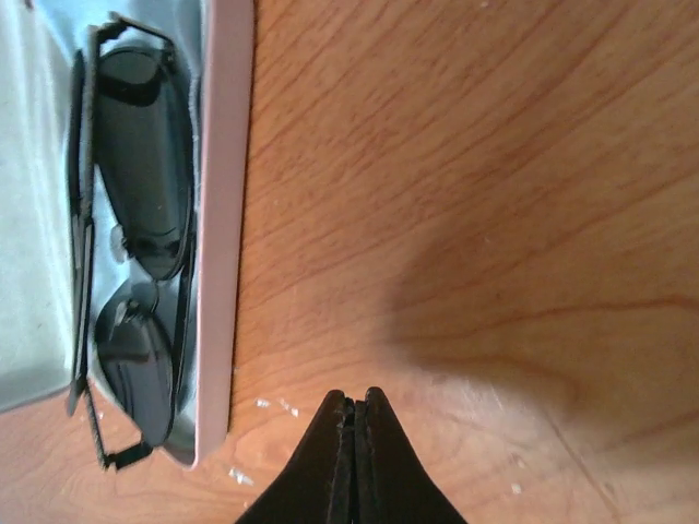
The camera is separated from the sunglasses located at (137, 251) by 4.8 in.
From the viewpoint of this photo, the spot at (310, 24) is 3.6 in away.
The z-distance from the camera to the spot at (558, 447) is 3.5 in.
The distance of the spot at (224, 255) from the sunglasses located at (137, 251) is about 1.0 in.
